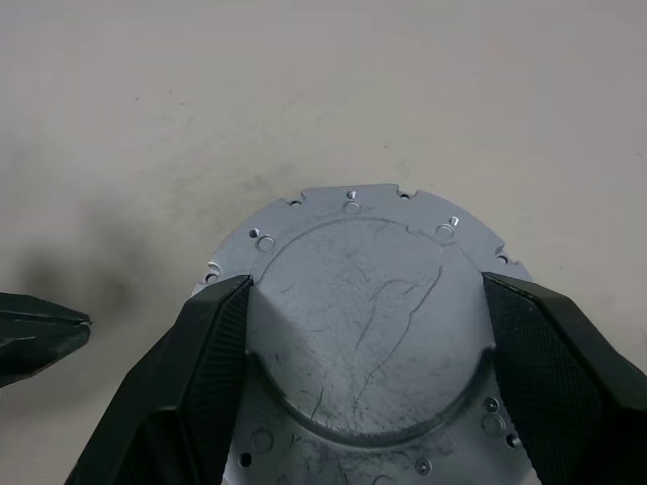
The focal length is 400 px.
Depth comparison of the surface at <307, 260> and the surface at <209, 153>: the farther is the surface at <209, 153>.
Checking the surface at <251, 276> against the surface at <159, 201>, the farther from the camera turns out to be the surface at <159, 201>.
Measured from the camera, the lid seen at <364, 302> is 0.094 m away.
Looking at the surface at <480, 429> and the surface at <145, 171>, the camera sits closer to the surface at <480, 429>.
